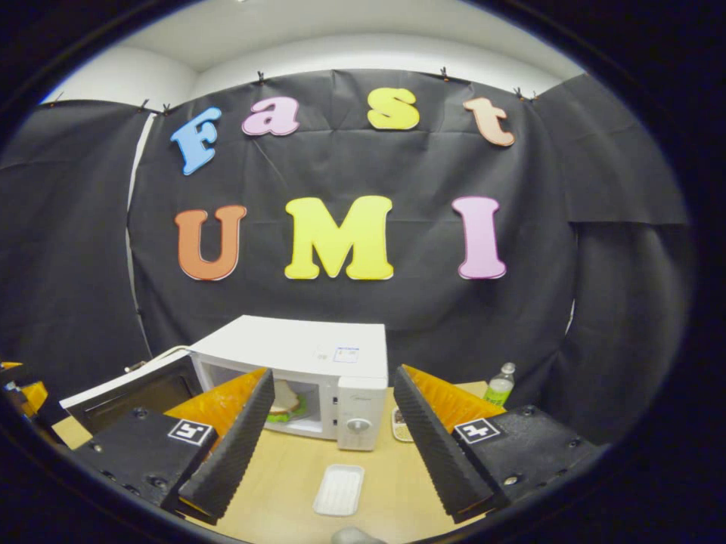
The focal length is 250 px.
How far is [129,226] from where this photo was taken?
0.633 m

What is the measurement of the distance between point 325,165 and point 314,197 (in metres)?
0.141

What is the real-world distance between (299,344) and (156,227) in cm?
85.4

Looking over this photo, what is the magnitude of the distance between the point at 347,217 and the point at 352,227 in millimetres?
38

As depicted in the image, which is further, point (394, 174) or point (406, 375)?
point (394, 174)

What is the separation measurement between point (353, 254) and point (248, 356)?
0.500 m

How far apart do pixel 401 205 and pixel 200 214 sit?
0.739 metres

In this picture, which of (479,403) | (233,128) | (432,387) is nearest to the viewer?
(479,403)

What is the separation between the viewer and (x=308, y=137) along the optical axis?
748 mm

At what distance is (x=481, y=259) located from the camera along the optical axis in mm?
750

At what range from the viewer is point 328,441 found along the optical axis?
424mm

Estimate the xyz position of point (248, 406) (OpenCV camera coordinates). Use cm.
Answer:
(-5.1, 7.3, 8.8)

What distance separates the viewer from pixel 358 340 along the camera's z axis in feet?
1.727

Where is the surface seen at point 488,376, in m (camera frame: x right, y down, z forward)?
(0.510, 0.452, 0.779)

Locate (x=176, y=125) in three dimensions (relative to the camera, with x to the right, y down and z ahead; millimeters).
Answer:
(-792, -780, 642)

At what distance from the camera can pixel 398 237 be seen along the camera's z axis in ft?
2.573

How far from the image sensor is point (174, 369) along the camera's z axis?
12.86 inches

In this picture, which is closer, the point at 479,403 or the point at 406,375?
the point at 479,403

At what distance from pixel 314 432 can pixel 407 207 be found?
0.778 meters

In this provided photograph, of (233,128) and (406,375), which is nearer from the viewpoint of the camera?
(406,375)

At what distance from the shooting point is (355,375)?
1.229 feet

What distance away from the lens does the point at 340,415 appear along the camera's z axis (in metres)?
0.347

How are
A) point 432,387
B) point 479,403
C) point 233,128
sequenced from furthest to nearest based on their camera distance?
point 233,128 > point 432,387 > point 479,403
